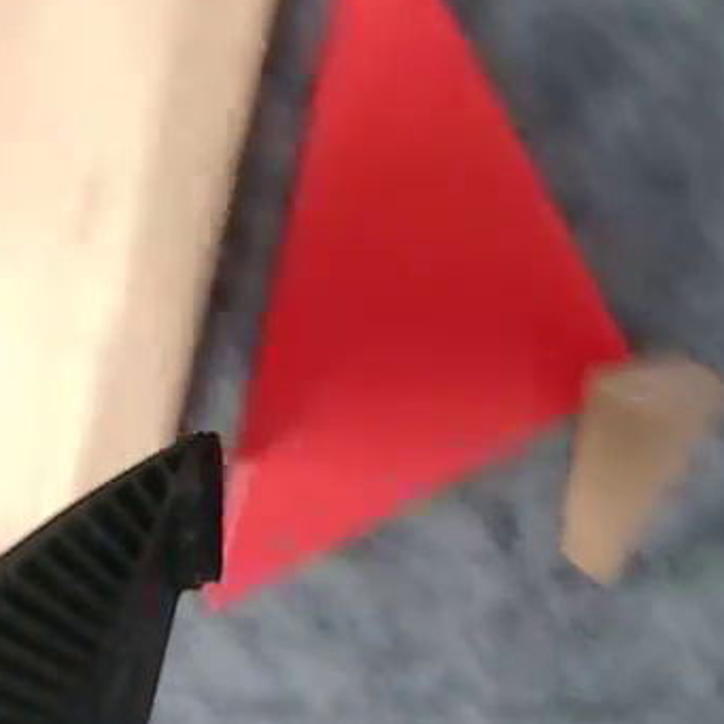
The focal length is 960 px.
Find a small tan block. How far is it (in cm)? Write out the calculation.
Pixel: (633, 442)
Edges: (561, 546), (684, 357)
Apparent size = √((684 − 561)² + (546 − 357)²) = 225 px
Actual size ≈ 3.3 cm
Distance = focal length × actual size ÷ apparent size = 960 × 3.3 ÷ 225 = 14.1 cm
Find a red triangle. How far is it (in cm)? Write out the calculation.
Pixel: (410, 315)
Edges: (283, 242), (611, 314)
Apparent size = √((611 − 283)² + (314 − 242)²) = 336 px
Actual size ≈ 4.4 cm
Distance = focal length × actual size ÷ apparent size = 960 × 4.4 ÷ 336 = 12.6 cm
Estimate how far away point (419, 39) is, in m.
0.116
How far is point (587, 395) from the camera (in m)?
0.131
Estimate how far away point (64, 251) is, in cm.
12.7
